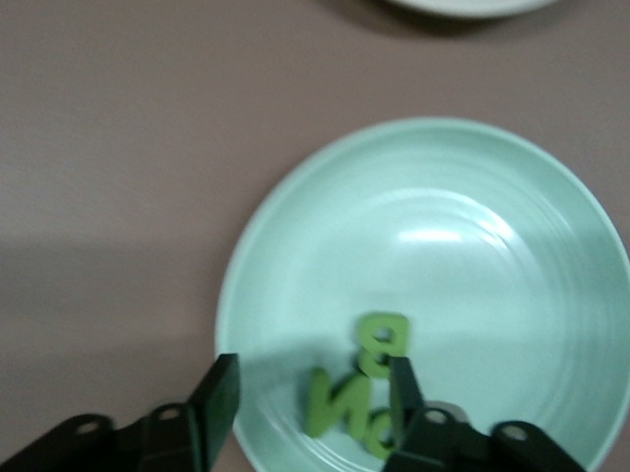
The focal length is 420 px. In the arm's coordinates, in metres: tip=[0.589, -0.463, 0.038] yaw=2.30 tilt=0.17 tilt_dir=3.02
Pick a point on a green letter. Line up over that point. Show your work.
Green letter: pixel (328, 406)
Going straight down, the gripper lands at: (309, 364)
Error right in the image ≈ 0.008 m
Error up in the image ≈ -0.018 m
Image right, in the arm's axes = (cos(yaw), sin(yaw)) = (cos(2.30), sin(2.30)) = (-0.666, 0.746)
Image up, in the arm's axes = (-sin(yaw), cos(yaw)) = (-0.746, -0.666)
Move = error right · image right + error up · image up = 0.008 · (-0.666, 0.746) + (-0.018) · (-0.746, -0.666) = (0.008, 0.018) m
Target = tip + move = (0.589, -0.463) + (0.008, 0.018) = (0.597, -0.445) m
Length of the move = √(0.008² + 0.018²) = 0.01970 m
Lined up before the move (within 0.02 m)? 0.01970 < 0.02, so yes
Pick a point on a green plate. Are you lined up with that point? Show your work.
Green plate: pixel (439, 221)
Going straight down, the gripper lands at: (309, 364)
Error right in the image ≈ 0.064 m
Error up in the image ≈ 0.066 m
Image right, in the arm's axes = (cos(yaw), sin(yaw)) = (cos(2.30), sin(2.30)) = (-0.666, 0.746)
Image up, in the arm's axes = (-sin(yaw), cos(yaw)) = (-0.746, -0.666)
Move = error right · image right + error up · image up = 0.064 · (-0.666, 0.746) + 0.066 · (-0.746, -0.666) = (-0.092, 0.004) m
Target = tip + move = (0.589, -0.463) + (-0.092, 0.004) = (0.497, -0.459) m
Length of the move = √((-0.092)² + 0.004²) = 0.092 m
Lined up (within 0.02 m)? 0.092 ≥ 0.02, so no
